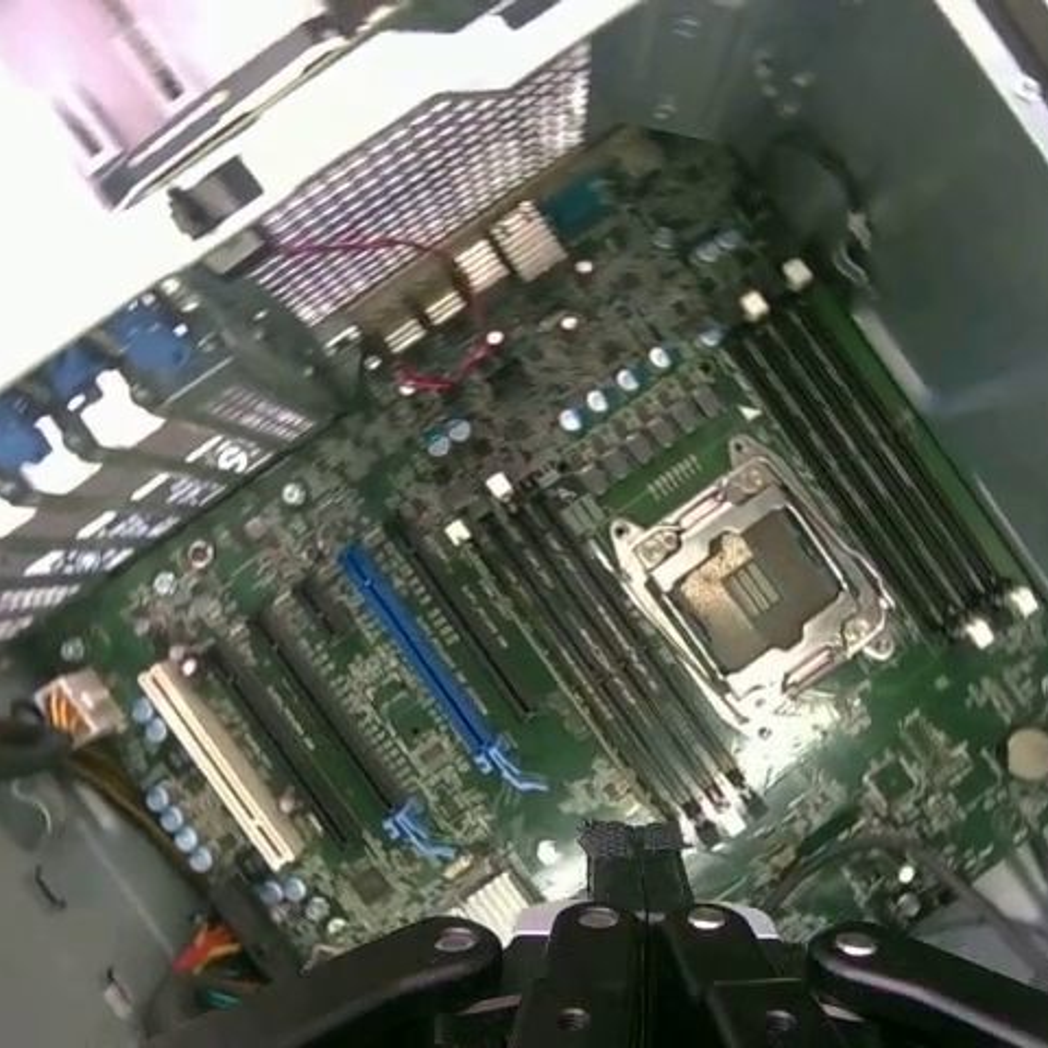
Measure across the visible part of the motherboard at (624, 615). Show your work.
Real size ≈ 31.6 cm
Opposite edges: (217, 888), (918, 420)
Size in the image = √((918 - 217)² + (888 - 420)²) = 843 px
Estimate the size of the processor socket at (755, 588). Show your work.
Real size ≈ 8.1 cm
Opposite edges: (693, 501), (818, 675)
Size in the image = √((818 - 693)² + (675 - 501)²) = 214 px
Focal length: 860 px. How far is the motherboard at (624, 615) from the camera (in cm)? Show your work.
Depth = focal length × real size / size in the image = 860 × 31.6 / 843 = 32.2 cm
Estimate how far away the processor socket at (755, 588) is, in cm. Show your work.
Depth = focal length × real size / size in the image = 860 × 8.1 / 214 = 32.6 cm
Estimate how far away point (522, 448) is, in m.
0.33
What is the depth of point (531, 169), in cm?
28.6
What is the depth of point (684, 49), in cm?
22.8
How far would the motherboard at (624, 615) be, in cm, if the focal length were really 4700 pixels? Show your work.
Depth = focal length × real size / size in the image = 4700 × 31.6 / 843 = 176.2 cm
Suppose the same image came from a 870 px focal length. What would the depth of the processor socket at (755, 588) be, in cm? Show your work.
Depth = focal length × real size / size in the image = 870 × 8.1 / 214 = 32.9 cm
